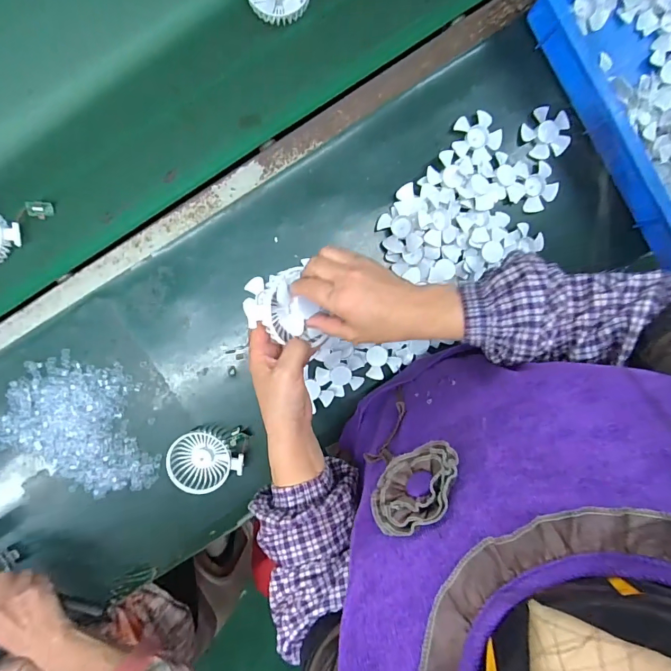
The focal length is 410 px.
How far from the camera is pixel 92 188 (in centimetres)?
58.8

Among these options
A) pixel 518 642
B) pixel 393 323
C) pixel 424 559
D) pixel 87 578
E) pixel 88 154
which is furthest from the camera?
pixel 87 578

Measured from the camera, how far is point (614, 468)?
226 millimetres

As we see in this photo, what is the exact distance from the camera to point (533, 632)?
18.9 cm

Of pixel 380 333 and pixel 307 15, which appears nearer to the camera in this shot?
pixel 380 333

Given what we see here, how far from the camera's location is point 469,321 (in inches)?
14.73

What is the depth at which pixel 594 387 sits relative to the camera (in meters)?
0.275

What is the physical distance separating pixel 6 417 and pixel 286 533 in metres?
0.487

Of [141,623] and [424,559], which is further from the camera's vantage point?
[141,623]

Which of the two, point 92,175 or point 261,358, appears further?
point 92,175

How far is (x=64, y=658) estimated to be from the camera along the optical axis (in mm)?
538

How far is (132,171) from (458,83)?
485 mm

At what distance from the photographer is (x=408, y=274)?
0.593m

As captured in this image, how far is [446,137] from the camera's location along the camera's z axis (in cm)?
60.9

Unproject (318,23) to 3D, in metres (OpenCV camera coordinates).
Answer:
(-0.024, -0.442, 0.583)

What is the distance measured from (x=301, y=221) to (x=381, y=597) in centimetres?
49.0

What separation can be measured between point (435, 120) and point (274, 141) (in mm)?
236

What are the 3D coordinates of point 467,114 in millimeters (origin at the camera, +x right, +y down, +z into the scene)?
(193, -325, 603)

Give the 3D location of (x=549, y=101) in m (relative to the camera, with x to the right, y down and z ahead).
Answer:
(0.318, -0.347, 0.610)

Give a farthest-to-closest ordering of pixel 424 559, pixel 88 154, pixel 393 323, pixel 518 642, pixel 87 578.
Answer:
pixel 87 578 → pixel 88 154 → pixel 393 323 → pixel 424 559 → pixel 518 642

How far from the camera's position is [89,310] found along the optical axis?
0.594 metres

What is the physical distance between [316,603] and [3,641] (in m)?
0.471

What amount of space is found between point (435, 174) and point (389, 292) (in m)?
0.289
